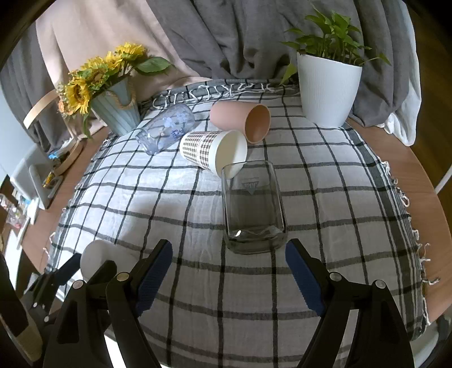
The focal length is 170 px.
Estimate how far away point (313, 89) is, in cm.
26.0
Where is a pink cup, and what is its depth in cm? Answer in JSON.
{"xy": [228, 115], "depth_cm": 27.8}
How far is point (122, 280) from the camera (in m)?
0.064
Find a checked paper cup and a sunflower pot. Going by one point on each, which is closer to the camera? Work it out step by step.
Checked paper cup: pixel (211, 150), depth ~ 21.8 cm
Sunflower pot: pixel (115, 105), depth ~ 34.8 cm
Depths: 21.8 < 34.8
Closer: checked paper cup
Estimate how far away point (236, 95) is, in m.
0.431
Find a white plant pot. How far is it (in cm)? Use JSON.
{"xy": [328, 83], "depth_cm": 22.6}
